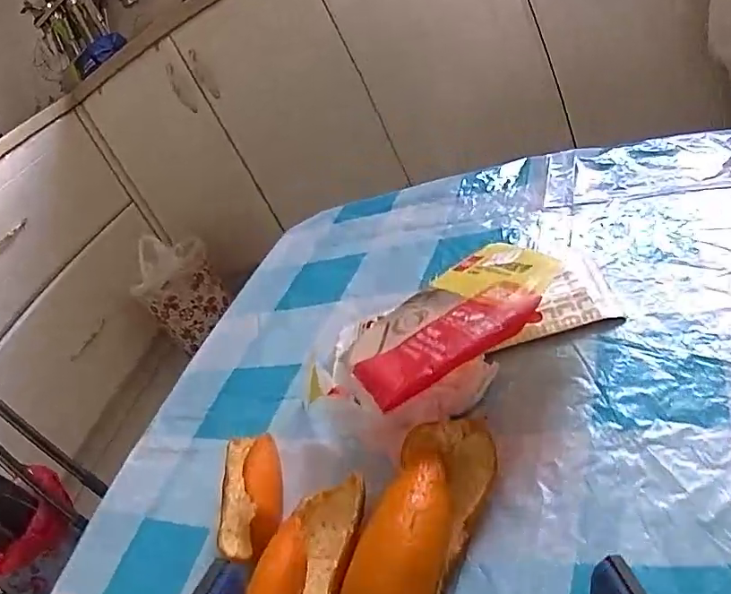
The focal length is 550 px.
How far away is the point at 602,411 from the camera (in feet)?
0.63

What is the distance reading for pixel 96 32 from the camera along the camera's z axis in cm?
149.1

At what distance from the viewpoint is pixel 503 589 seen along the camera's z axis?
0.15m

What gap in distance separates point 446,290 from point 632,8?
2.799 ft

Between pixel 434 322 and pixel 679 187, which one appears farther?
pixel 679 187

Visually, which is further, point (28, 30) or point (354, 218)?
point (28, 30)

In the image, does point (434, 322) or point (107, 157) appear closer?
point (434, 322)

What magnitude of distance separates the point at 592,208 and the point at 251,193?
1.12 metres

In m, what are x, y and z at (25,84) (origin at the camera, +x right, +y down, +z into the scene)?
(-1.213, -0.838, 1.612)

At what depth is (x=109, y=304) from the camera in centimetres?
129.7

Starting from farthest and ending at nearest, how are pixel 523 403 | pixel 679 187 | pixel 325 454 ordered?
pixel 679 187
pixel 325 454
pixel 523 403

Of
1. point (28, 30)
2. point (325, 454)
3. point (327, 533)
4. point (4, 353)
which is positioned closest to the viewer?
point (327, 533)

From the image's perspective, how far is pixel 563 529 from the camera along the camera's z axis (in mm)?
158

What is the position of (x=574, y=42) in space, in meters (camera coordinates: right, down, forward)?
(0.353, -0.480, 0.873)

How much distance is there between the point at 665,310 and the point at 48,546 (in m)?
0.82

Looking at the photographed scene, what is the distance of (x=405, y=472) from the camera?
0.18 meters

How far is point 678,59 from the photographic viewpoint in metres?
0.80

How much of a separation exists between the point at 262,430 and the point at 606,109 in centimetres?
92.7

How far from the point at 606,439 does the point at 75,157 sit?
1449mm

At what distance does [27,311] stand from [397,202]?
103.1 centimetres

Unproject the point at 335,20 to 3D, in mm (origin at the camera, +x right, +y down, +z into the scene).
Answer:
(-69, -558, 1001)

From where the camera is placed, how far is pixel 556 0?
32.90 inches

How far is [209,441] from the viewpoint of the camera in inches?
11.35
